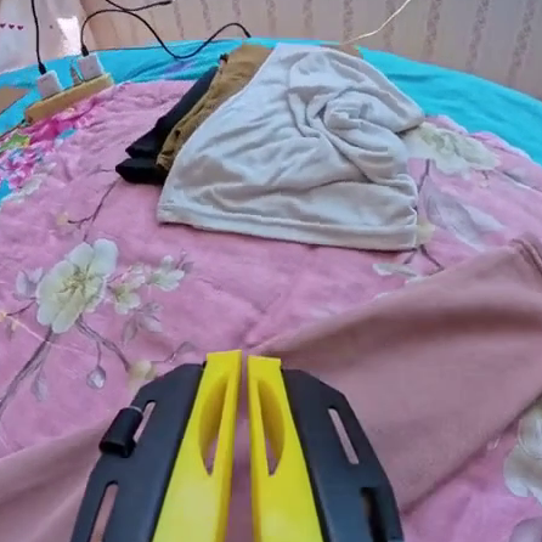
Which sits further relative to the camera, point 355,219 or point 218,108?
point 218,108

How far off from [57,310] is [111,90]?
51.6 cm

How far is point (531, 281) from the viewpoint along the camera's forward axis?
26.0cm

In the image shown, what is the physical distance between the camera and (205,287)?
0.28 metres

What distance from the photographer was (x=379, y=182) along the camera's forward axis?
326 mm

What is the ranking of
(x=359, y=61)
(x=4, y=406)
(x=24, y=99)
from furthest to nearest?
1. (x=24, y=99)
2. (x=359, y=61)
3. (x=4, y=406)

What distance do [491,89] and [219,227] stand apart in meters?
0.55

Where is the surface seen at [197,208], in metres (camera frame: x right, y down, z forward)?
(-0.072, -0.064, 0.339)

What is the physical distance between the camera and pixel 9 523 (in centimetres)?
15.8

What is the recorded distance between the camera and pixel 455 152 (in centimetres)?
39.5

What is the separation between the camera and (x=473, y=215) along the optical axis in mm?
324

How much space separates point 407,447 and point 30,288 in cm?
36.4

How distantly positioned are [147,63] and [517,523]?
0.89m

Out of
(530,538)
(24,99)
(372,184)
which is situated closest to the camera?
(530,538)

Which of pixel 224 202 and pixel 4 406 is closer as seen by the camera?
pixel 4 406

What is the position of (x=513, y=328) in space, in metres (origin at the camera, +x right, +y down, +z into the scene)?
(0.197, 0.035, 0.237)

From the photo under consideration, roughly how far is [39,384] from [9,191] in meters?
0.37

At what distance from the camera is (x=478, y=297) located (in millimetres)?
242

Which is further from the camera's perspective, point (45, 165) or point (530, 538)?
point (45, 165)

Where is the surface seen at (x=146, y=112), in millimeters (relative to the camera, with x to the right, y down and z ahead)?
(-188, -259, 504)

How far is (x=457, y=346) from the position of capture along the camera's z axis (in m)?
0.23

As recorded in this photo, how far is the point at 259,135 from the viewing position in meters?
0.35

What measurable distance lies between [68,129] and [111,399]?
53.0 cm
